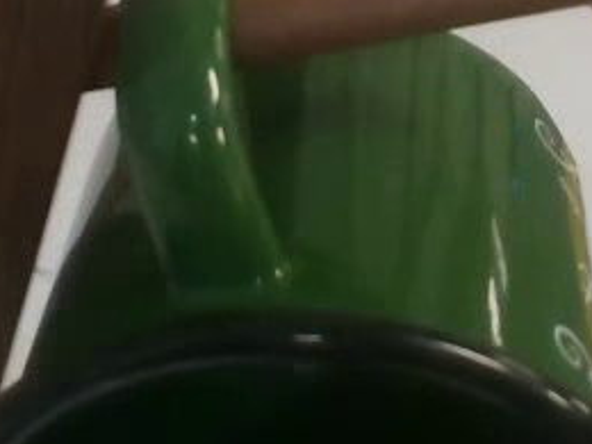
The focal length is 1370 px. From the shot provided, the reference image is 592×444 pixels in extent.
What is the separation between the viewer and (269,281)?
14.3cm

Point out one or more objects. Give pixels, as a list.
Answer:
- green mug (372, 201)

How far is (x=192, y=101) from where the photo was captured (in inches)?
5.44

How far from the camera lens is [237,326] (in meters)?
0.138

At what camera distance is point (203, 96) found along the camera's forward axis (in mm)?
139

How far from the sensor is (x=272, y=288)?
143mm

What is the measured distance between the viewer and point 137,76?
14.1 cm

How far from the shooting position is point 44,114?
151 mm

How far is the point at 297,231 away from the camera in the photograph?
0.149 meters
